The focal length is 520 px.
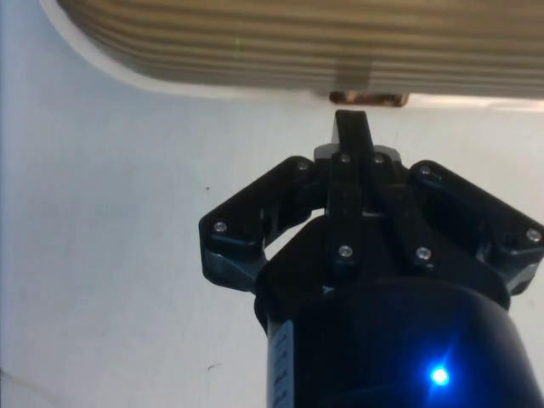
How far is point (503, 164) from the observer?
47.9cm

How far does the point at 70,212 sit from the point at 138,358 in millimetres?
182

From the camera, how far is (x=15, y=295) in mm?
533

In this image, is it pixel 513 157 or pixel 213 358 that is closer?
pixel 513 157

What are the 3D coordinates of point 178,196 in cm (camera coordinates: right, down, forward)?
(-9.1, -1.5, 48.9)

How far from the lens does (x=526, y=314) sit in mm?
554

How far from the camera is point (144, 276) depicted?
0.526m

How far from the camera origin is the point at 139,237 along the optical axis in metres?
0.507

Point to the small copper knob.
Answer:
(368, 98)

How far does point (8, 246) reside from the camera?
20.08 inches

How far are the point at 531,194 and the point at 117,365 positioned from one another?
0.462 metres

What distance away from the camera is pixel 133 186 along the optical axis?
19.06 inches

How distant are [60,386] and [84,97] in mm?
333

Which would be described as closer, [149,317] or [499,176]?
[499,176]

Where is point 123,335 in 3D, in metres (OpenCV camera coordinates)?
(-0.160, 0.131, 0.556)

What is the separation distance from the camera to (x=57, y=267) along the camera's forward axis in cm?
52.0

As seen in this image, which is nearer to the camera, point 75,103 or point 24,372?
point 75,103

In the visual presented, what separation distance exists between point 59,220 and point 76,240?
0.025m
